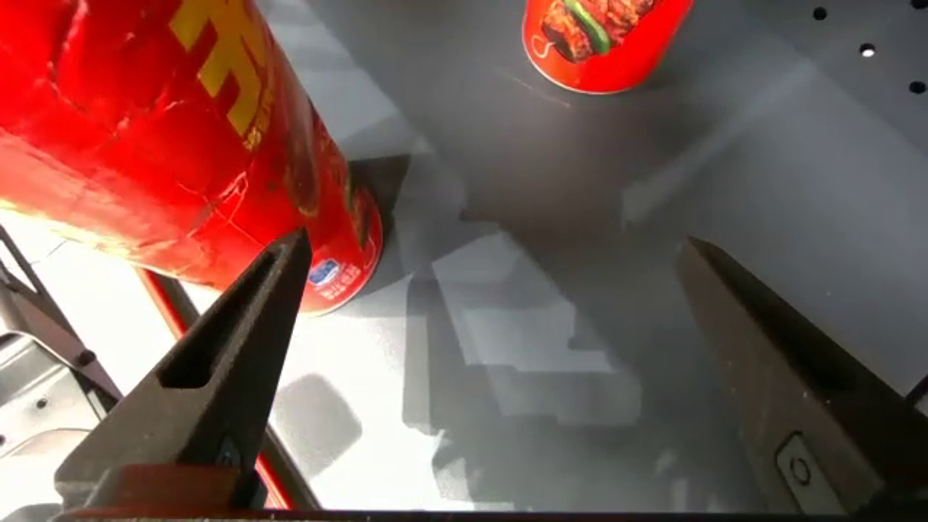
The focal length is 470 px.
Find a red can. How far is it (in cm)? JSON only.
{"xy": [598, 41], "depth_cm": 19.3}
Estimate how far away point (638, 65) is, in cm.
20.7
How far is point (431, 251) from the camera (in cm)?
20.5
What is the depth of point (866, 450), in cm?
6.5
